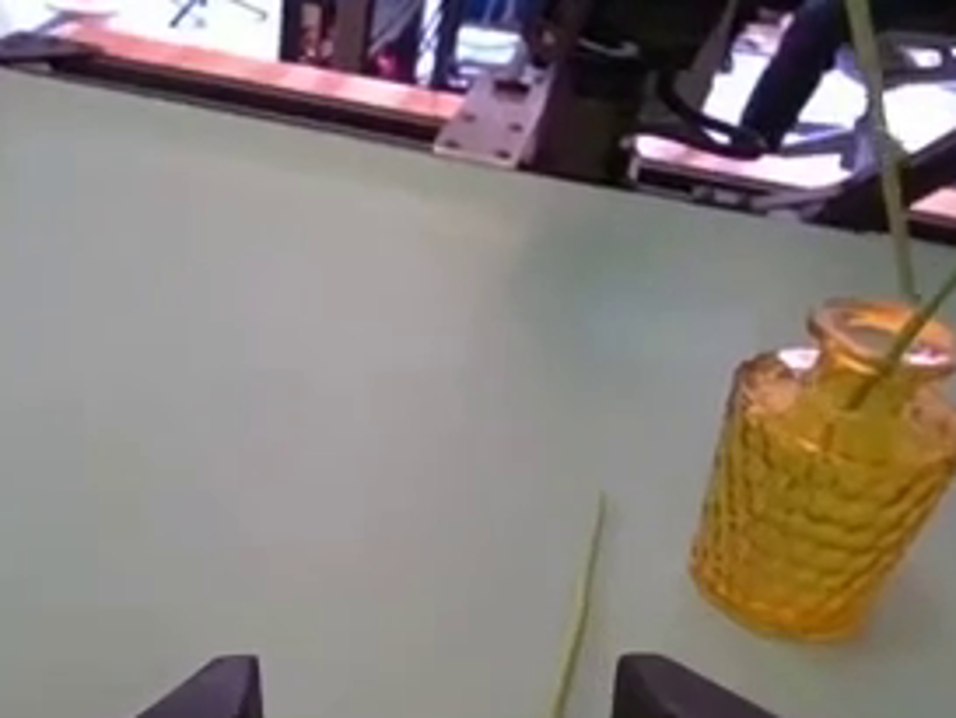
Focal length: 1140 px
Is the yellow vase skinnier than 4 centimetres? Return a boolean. false
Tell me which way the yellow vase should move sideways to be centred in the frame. left
